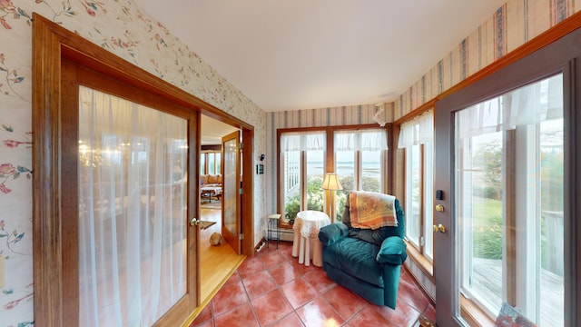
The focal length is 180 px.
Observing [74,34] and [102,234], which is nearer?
[74,34]

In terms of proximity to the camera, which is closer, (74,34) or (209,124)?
(74,34)

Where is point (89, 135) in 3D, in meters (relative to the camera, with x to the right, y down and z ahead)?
(-1.10, -0.15, 0.96)

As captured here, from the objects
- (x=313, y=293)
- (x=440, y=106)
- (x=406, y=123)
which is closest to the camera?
(x=440, y=106)

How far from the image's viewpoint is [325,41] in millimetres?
1399

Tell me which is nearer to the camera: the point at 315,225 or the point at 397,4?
the point at 397,4

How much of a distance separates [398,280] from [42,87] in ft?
8.87

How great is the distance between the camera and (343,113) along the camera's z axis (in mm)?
2971

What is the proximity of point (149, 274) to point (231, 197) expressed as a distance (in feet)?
5.48

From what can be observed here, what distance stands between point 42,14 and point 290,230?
318 cm

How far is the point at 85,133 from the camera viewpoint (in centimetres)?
95

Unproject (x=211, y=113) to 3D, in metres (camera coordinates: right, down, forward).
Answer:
(-0.80, -0.51, 1.79)

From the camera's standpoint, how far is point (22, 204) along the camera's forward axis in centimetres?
65

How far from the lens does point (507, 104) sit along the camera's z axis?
1.08 meters

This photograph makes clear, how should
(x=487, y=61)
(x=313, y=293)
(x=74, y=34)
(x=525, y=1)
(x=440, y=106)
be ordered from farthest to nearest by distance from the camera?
1. (x=313, y=293)
2. (x=440, y=106)
3. (x=487, y=61)
4. (x=525, y=1)
5. (x=74, y=34)

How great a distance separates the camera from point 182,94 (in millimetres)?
1382

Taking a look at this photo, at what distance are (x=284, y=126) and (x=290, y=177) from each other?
0.95 metres

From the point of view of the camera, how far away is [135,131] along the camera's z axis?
1.20m

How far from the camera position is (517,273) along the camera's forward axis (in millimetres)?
1120

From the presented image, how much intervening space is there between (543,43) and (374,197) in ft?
6.16

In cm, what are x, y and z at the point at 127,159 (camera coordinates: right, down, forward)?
(-107, -3, 115)

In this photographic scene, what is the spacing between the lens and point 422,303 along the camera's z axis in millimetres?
1788

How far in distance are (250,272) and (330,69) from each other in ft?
8.56
